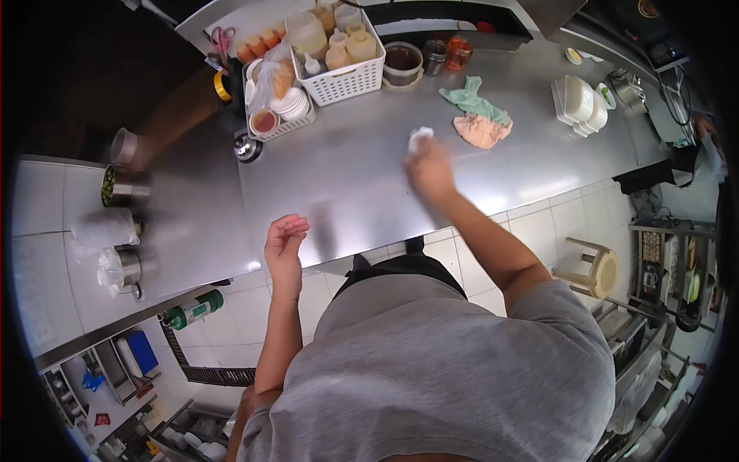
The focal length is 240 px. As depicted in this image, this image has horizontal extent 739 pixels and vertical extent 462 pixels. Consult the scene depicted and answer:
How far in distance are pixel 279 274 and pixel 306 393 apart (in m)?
0.203

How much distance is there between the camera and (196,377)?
1.543 metres

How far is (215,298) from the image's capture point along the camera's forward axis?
1.197 meters

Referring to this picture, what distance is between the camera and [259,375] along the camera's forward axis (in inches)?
12.84

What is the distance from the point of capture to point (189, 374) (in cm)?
153.4

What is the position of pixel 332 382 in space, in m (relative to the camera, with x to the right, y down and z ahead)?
(-0.036, 0.130, 0.181)

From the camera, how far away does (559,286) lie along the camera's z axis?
22.8cm

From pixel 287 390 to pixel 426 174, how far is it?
16.09 inches

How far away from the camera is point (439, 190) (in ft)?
1.383

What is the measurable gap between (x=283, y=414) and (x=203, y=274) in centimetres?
59.2

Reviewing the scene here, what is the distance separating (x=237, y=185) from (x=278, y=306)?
36.2 centimetres

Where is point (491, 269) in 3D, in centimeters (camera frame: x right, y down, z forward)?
(20.5, 5.7, 37.0)

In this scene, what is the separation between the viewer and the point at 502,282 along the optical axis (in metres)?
0.357

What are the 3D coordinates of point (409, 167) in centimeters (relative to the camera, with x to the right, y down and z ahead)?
(7.6, -14.4, 47.3)

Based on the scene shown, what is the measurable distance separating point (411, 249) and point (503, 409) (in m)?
1.234

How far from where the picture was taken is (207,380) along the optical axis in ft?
5.091

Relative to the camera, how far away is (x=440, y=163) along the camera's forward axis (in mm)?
423

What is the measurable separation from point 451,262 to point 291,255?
1183 mm
